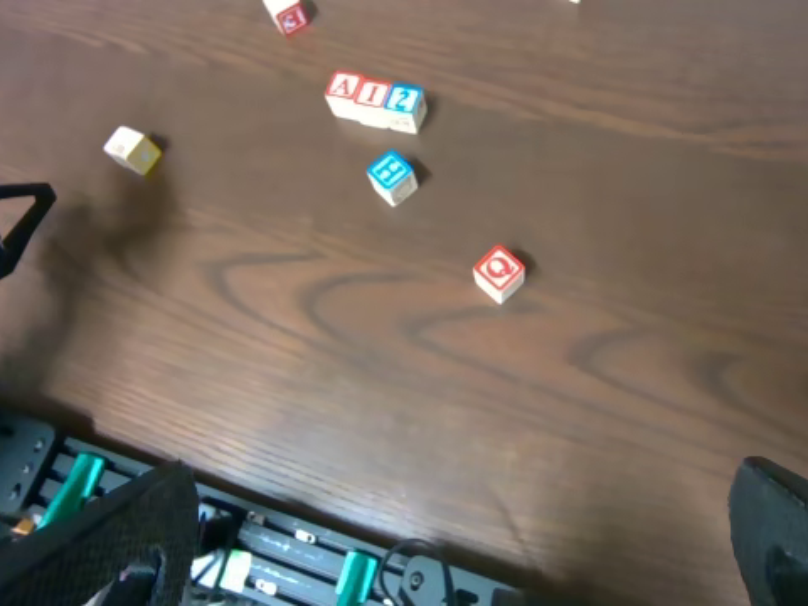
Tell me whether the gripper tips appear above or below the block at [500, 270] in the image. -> below
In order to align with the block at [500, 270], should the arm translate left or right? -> right
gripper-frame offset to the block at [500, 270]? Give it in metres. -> right by 0.033m, then down by 0.086m, then forward by 0.332m
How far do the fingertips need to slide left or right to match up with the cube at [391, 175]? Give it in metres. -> left by 0.059m
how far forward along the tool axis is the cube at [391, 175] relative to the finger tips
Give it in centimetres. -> approx. 40.2cm
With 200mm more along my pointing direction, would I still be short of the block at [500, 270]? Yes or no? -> yes
